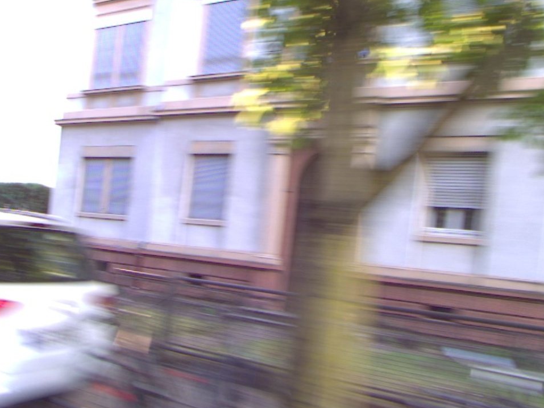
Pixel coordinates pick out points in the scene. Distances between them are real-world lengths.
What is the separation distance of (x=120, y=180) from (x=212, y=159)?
3.43 meters

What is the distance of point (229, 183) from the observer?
13.6 m

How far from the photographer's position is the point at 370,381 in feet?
18.8

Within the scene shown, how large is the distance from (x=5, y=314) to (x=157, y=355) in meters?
3.35

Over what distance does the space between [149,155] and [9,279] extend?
12.0 metres

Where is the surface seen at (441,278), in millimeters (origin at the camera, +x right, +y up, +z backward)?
(3270, -1388, -10794)

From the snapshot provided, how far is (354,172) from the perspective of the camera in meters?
3.54

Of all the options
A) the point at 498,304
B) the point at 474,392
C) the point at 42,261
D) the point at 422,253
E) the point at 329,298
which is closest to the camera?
the point at 329,298

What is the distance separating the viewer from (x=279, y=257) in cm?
1275

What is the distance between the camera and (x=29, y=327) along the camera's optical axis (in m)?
3.77

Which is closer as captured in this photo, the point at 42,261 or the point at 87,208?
the point at 42,261

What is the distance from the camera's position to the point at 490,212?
34.7 ft

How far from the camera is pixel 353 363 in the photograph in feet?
11.7

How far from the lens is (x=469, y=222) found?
1131cm

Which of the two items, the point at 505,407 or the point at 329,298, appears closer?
the point at 329,298

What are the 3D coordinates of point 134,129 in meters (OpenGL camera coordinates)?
(-3.84, 1.97, -15.84)

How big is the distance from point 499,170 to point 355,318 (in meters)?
8.10

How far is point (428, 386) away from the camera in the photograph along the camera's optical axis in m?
6.74

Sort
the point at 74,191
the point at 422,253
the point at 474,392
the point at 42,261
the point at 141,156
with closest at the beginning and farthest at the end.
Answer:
1. the point at 42,261
2. the point at 474,392
3. the point at 422,253
4. the point at 141,156
5. the point at 74,191

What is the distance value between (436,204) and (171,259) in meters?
6.57

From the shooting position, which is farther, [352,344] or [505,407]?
[505,407]

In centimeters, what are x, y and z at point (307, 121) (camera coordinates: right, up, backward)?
(22, 47, -351)

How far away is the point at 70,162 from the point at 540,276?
13087 millimetres
